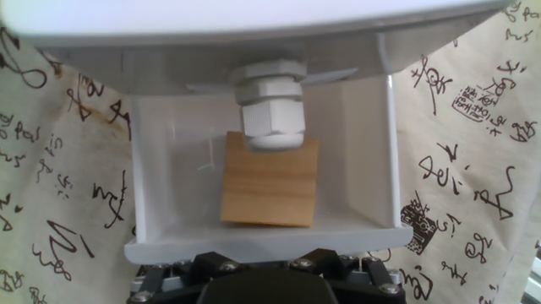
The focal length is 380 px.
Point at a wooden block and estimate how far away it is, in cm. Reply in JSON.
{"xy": [269, 178], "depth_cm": 23.9}
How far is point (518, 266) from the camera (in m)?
0.33
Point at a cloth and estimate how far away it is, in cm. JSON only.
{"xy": [468, 105], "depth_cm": 32.8}
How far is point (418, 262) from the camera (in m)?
0.31
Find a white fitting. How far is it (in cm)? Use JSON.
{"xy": [265, 80], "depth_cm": 14.6}
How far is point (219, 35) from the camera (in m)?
0.12
